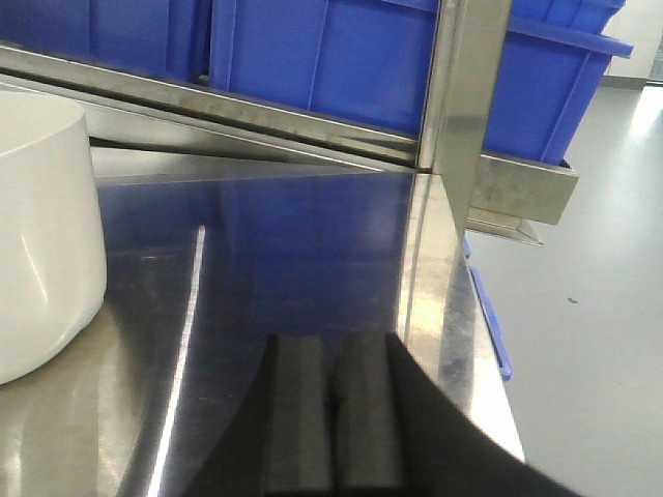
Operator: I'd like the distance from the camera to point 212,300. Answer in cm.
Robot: 33.6 centimeters
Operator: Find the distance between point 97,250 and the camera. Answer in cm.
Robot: 29.5 centimeters
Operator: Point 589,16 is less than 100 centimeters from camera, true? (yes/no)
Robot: yes
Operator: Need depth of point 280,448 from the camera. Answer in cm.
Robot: 7.6 centimeters
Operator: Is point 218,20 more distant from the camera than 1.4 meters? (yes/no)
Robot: no
